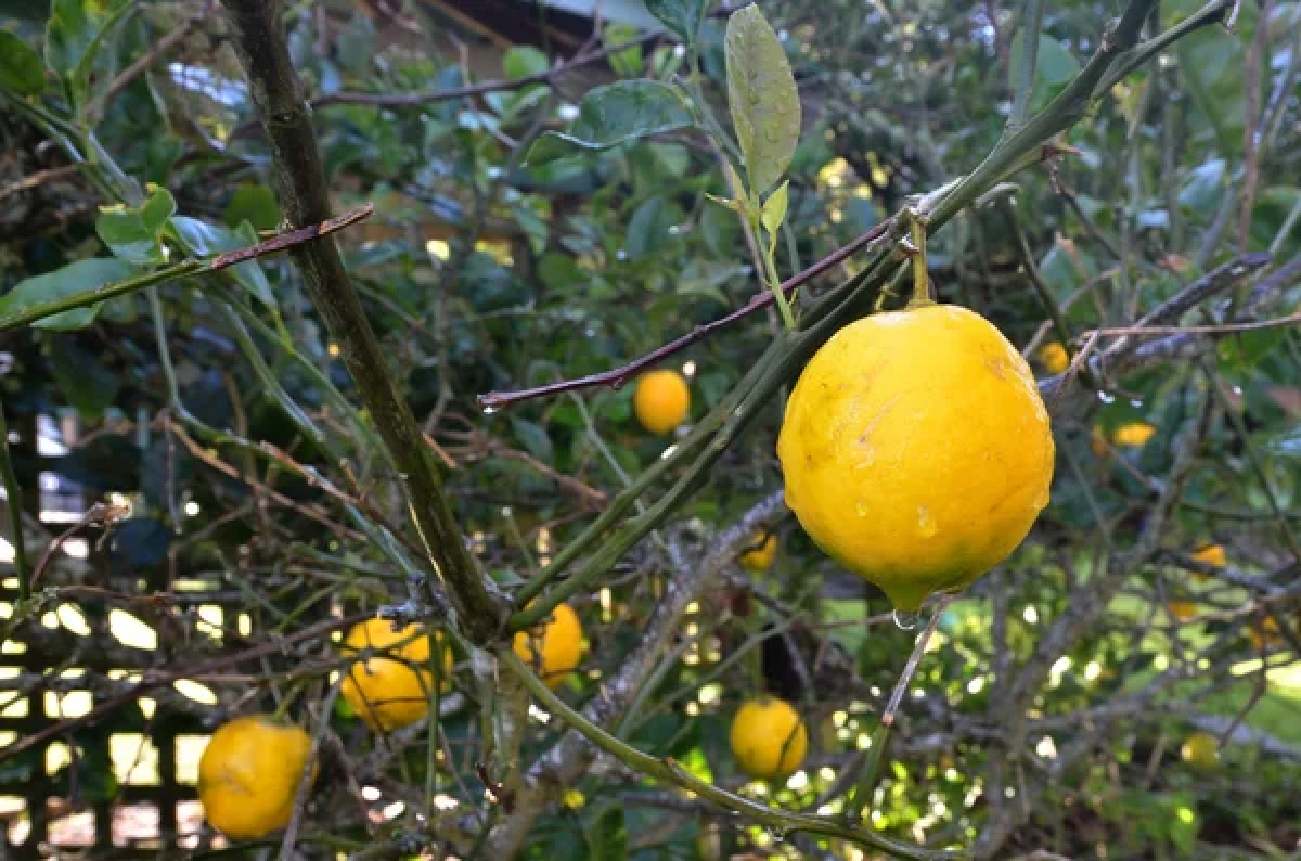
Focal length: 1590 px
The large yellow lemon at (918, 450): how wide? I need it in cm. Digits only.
7.4

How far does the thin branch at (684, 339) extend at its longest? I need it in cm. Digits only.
12.4

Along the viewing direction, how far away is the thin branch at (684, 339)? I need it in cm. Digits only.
46.2

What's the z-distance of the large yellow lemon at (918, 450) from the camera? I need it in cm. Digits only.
42.0

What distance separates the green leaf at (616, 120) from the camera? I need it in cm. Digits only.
56.8

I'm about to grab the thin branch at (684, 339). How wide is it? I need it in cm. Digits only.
0.4

